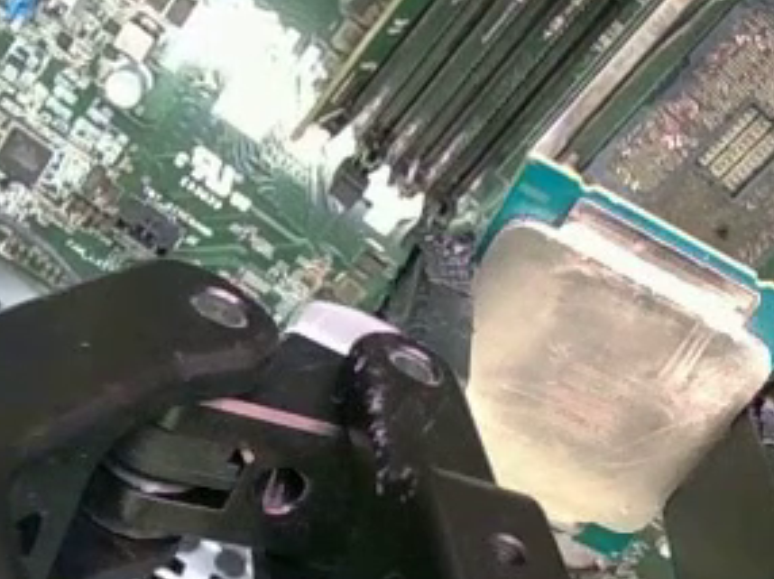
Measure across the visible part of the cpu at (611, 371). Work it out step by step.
Real span: about 4.1 cm
Edges: (472, 289), (719, 434)
Span in pixels = sqrt((719 - 472)^2 + (434 - 289)^2) = 286 px
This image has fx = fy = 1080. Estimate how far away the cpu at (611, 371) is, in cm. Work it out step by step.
Depth = focal length * real span / span in pixels = 1080 * 4.1 / 286 = 15.5 cm
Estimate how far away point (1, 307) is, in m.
0.297
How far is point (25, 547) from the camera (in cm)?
8.6
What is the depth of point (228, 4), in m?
0.238
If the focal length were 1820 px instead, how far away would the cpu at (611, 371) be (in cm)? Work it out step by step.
Depth = focal length * real span / span in pixels = 1820 * 4.1 / 286 = 26.1 cm
